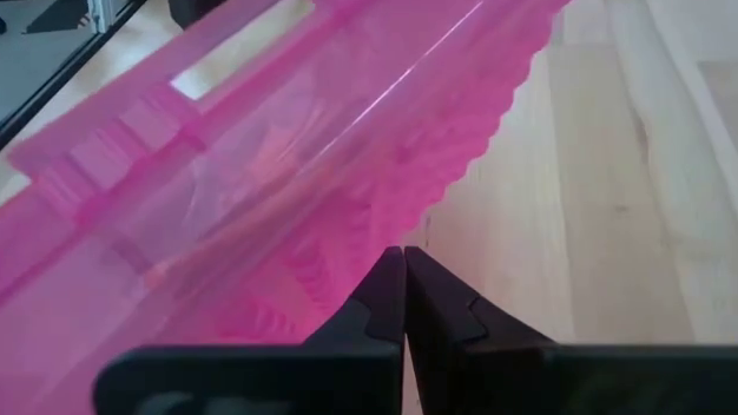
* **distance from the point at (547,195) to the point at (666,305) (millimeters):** 77
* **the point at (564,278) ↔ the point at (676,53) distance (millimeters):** 202
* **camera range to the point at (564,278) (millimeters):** 190
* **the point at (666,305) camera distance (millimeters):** 174
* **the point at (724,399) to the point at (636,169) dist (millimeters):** 223
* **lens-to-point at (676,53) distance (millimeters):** 266
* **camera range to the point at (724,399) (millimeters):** 35
